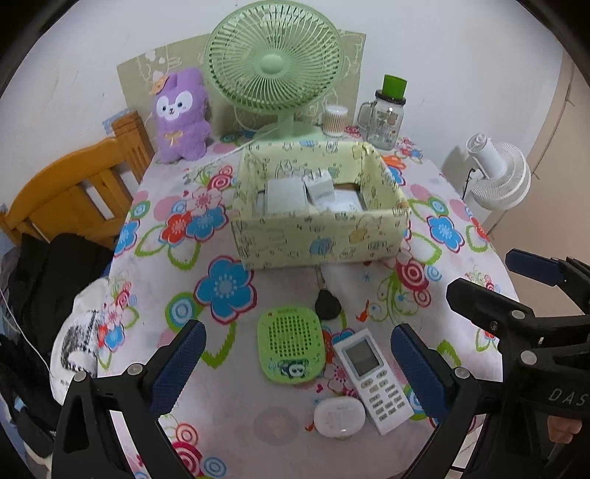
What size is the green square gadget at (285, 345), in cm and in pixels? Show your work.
True size ≈ 7.2 cm
Edges: (258, 349), (323, 341)
Size in the image = √((323 − 258)² + (349 − 341)²) = 65 px
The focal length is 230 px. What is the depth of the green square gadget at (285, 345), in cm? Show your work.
Depth = focal length × true size ÷ size in the image = 230 × 7.2 ÷ 65 = 25.5 cm
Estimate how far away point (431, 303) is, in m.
0.271
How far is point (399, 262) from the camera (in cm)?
30.8
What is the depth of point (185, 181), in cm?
40.0
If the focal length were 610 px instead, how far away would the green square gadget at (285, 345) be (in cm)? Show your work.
Depth = focal length × true size ÷ size in the image = 610 × 7.2 ÷ 65 = 67.6 cm
